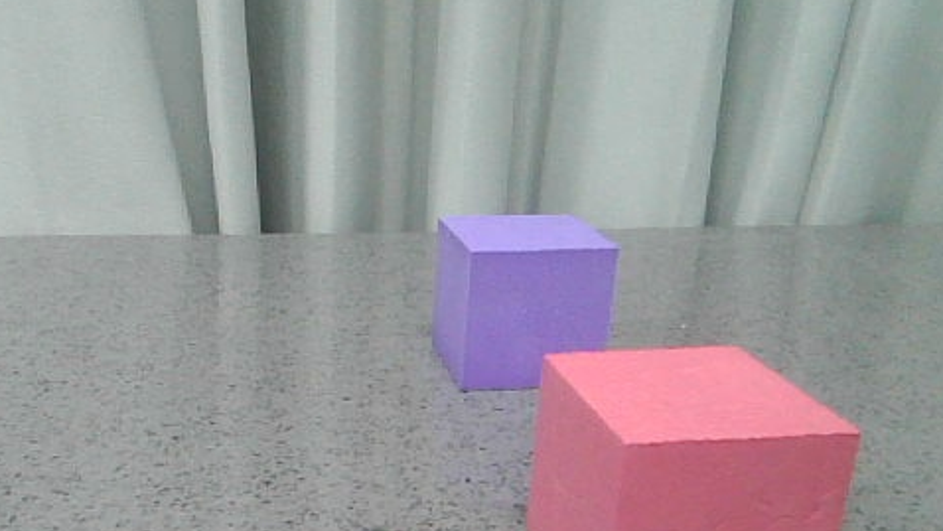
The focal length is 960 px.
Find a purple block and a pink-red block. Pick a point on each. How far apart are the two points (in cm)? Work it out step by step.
Purple block: pixel (521, 301), depth: about 38.6 cm
Pink-red block: pixel (689, 492), depth: about 23.2 cm
Difference in the image plane: about 6.1 cm
Depth difference = 38.6 - 23.2 = 15.4 cm
Straight-line distance = sqrt(difference in the image plane^2 + depth difference^2) = sqrt(6.1^2 + 15.4^2) = 16.6 cm
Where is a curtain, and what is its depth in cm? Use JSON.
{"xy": [314, 77], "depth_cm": 61.7}
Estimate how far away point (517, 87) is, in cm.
64.6
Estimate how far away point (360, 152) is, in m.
0.651
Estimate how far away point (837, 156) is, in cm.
66.4
